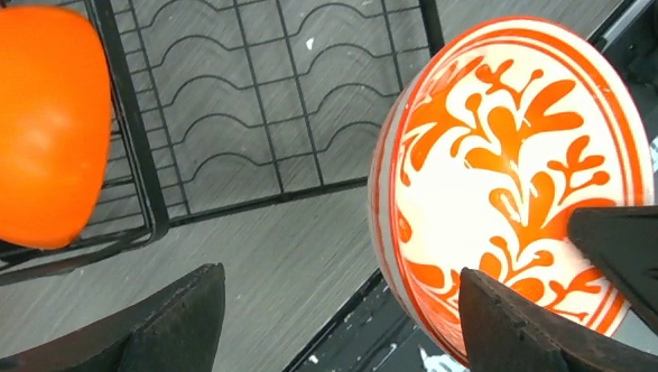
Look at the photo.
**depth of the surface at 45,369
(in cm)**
It's about 6.5 centimeters away.

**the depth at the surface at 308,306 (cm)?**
Around 48.2 centimeters.

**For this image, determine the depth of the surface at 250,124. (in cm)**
The depth is 45.0 centimeters.

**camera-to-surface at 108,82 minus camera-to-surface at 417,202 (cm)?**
About 3.0 centimeters further away.

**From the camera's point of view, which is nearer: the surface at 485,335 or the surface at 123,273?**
the surface at 485,335

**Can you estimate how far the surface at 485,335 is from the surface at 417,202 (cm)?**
I'd say 6.9 centimeters.

